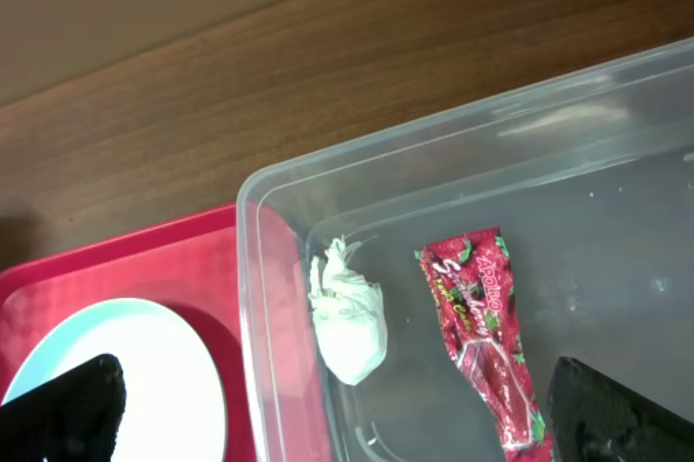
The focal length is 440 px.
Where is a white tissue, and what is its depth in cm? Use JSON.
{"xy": [344, 297], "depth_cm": 27.4}
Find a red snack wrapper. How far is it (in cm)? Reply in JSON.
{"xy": [466, 261], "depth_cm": 28.2}
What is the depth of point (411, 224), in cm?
31.5
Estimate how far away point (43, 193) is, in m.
0.42
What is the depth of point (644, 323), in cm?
25.7
